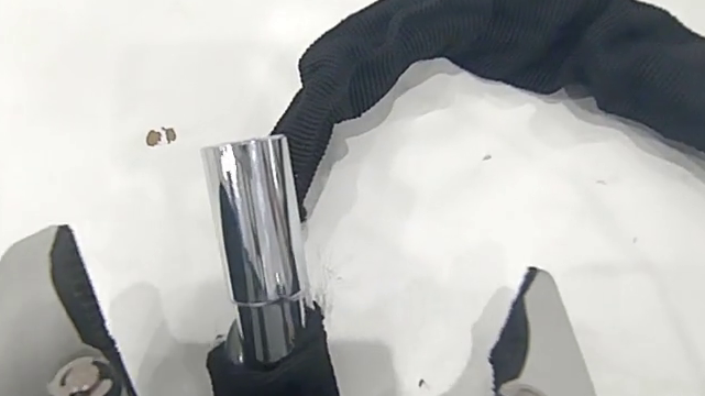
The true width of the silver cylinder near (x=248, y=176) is 1.7 cm.
